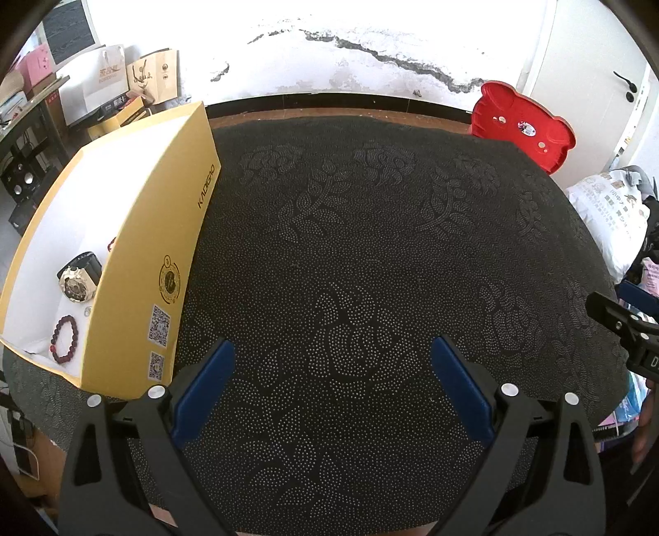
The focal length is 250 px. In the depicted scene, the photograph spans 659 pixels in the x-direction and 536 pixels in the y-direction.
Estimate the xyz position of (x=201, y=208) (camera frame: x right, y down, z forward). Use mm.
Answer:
(-148, -68, 257)

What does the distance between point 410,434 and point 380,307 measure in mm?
115

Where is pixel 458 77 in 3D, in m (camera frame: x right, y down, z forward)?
(0.832, -1.237, 1.138)

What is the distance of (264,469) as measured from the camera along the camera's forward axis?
0.470 ft

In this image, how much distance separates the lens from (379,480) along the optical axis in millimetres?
141

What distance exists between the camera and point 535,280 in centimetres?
23.8

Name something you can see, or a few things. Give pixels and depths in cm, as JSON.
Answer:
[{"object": "yellow box", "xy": [164, 255], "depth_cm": 17.9}, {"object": "dark counter", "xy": [371, 248], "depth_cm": 25.3}]

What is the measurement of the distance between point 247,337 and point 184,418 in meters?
0.140

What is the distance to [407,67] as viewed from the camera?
1127 mm

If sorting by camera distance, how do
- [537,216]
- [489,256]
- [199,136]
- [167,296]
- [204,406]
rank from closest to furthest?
[204,406] → [167,296] → [199,136] → [489,256] → [537,216]

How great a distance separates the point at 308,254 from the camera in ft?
0.809

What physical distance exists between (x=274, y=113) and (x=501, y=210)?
1482 millimetres

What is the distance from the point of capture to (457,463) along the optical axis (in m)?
0.144

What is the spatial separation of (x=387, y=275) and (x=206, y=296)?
173 mm

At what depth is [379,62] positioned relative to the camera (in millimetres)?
1117

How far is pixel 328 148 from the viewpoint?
1.139ft

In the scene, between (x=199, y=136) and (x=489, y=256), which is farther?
(x=489, y=256)

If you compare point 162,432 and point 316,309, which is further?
point 316,309
